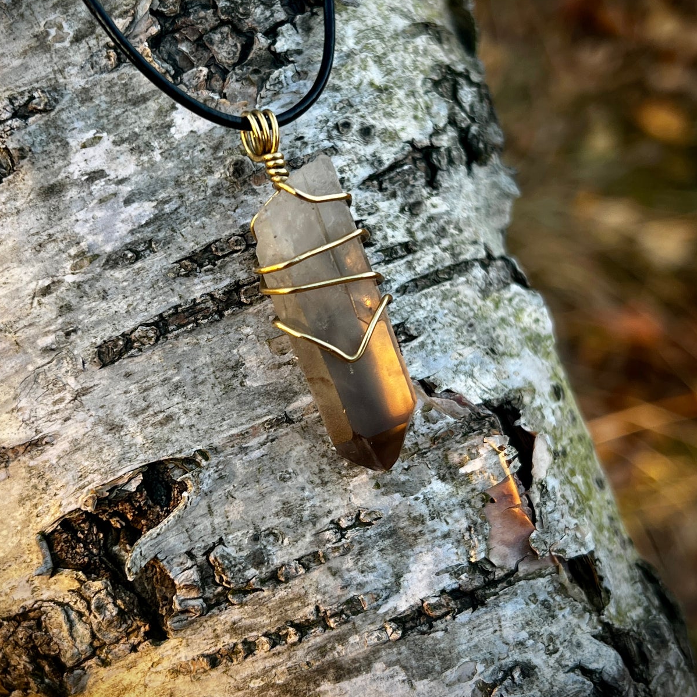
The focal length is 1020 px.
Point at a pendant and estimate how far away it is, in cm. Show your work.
Position in the image: (329, 303)
Edge pixels: (263, 111), (387, 469)
Size in the image = sqrt((387 - 263)^2 + (469 - 111)^2) = 379 px
Physical size ≈ 5.5 cm
Distance = focal length * physical size / size in the image = 1020 * 5.5 / 379 = 14.8 cm
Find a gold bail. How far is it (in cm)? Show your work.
Position in the image: (265, 143)
Edge pixels: (252, 109), (279, 185)
Size in the image = sqrt((279 - 252)^2 + (185 - 109)^2) = 81 px
Physical size ≈ 1.2 cm
Distance = focal length * physical size / size in the image = 1020 * 1.2 / 81 = 15.1 cm
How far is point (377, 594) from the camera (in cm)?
14.4
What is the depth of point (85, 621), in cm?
14.5
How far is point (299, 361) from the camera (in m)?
0.148
